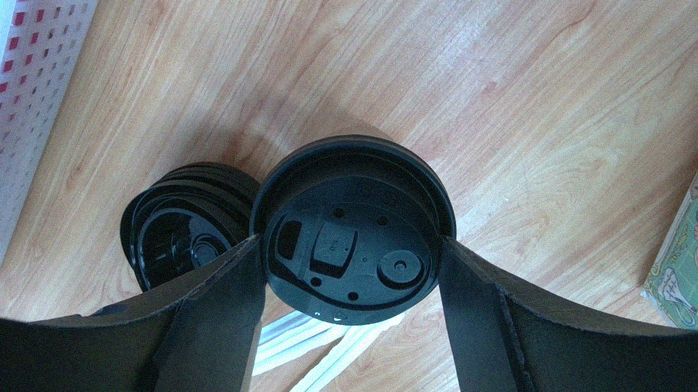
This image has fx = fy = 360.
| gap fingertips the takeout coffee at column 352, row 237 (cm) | 1.0 |
